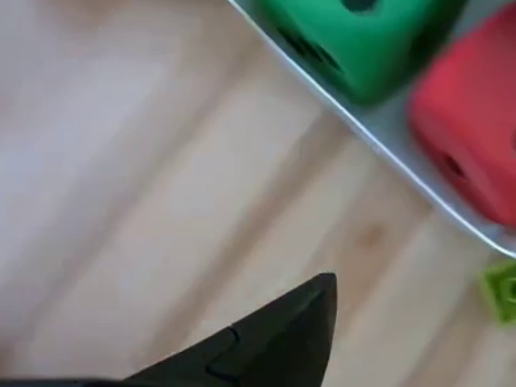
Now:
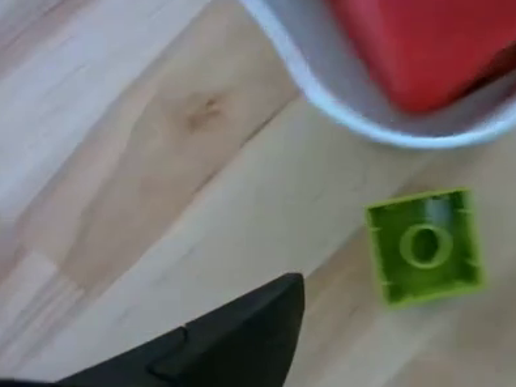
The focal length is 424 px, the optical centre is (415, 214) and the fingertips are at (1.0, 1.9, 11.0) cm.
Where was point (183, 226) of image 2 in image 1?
[373, 300]
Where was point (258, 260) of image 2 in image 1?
[416, 312]
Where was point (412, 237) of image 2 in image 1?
[507, 285]
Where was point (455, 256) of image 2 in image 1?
out of view
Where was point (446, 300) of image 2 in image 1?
out of view
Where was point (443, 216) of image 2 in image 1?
out of view
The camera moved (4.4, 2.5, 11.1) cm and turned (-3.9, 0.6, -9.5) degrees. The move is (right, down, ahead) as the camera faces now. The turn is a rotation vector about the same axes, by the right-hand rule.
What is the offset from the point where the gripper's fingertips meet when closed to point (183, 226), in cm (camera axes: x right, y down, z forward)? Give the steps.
In image 1: (373, 300)
Lens distortion: small
With the camera's turn undone = (373, 300) rotated by (3.9, -0.6, 9.5) degrees = (358, 262)
Disparity in x = 358 − 183 = 175 px
Pixels from centre = 358 − 415 = -57 px
Depth = (focal length × move right − pixels from centre × move ahead) ÷ disparity = (424 × 4.4 − (-57) × 11.1) ÷ 175 = (1865.6 − (-632.7)) ÷ 175 = 2498.3 ÷ 175 = 14.3 cm
Right of the camera = (x − centre x) × depth ÷ focal length = (183 − 415) × 14.3 ÷ 424 = -7.8 cm
Down from the camera = (y − centre y) × depth ÷ focal length = (226 − 214) × 14.3 ÷ 424 = 0.4 cm
From the fingertips = (right, down, depth) − fingertips = (-7.8, 0.4, 14.3) − (1.0, 1.9, 11.0) = (-8.8, -1.5, 3.3) cm
Between the fingers? no
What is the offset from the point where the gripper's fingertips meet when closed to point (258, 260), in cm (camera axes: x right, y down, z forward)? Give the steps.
In image 1: (416, 312)
Lens distortion: small
With the camera's turn undone = (416, 312) rotated by (3.9, -0.6, 9.5) degrees = (398, 281)
Disparity in x = 398 − 258 = 140 px
Pixels from centre = 398 − 415 = -17 px
Depth = (focal length × move right − pixels from centre × move ahead) ÷ disparity = (424 × 4.4 − (-17) × 11.1) ÷ 140 = (1865.6 − (-188.7)) ÷ 140 = 2054.3 ÷ 140 = 14.7 cm
Right of the camera = (x − centre x) × depth ÷ focal length = (258 − 415) × 14.7 ÷ 424 = -5.4 cm
Down from the camera = (y − centre y) × depth ÷ focal length = (260 − 214) × 14.7 ÷ 424 = 1.6 cm
From the fingertips = (right, down, depth) − fingertips = (-5.4, 1.6, 14.7) − (1.0, 1.9, 11.0) = (-6.4, -0.3, 3.7) cm
Between the fingers? no
